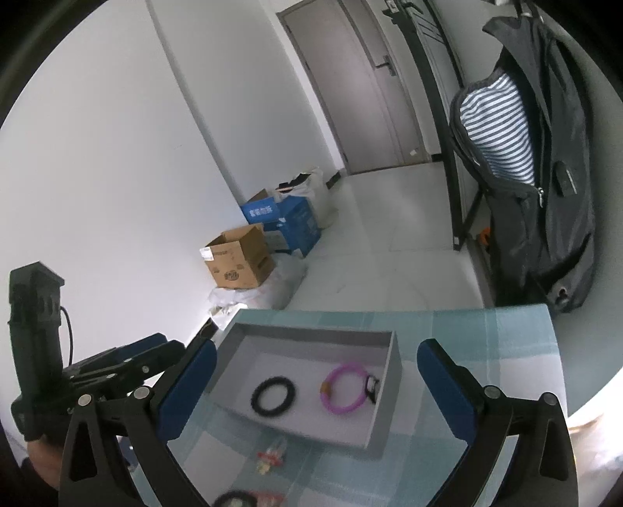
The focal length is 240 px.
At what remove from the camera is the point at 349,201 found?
1.777 meters

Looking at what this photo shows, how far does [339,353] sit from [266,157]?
1542mm

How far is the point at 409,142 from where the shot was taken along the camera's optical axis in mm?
1890

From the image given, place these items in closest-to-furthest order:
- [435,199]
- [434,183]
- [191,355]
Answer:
[191,355] < [435,199] < [434,183]

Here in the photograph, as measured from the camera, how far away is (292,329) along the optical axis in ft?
0.743

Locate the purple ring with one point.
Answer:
(344,389)

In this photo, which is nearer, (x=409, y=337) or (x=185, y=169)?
(x=409, y=337)

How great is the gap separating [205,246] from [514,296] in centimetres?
116.3

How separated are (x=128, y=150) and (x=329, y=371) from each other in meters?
1.112

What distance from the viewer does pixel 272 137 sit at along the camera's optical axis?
149.8cm

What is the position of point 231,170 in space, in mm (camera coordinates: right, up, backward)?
(-493, 569, -1223)

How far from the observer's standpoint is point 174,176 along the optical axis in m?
0.896

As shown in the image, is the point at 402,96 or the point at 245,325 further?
the point at 402,96

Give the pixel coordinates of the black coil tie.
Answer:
[273,398]

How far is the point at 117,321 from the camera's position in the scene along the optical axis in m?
0.687

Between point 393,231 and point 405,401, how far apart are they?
3.718 feet

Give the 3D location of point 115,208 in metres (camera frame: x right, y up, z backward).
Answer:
(-0.805, 0.247, -0.676)

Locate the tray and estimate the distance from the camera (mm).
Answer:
[382, 435], 144 mm

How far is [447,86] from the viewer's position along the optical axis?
2.018 ft

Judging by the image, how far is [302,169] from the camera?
1.815 m
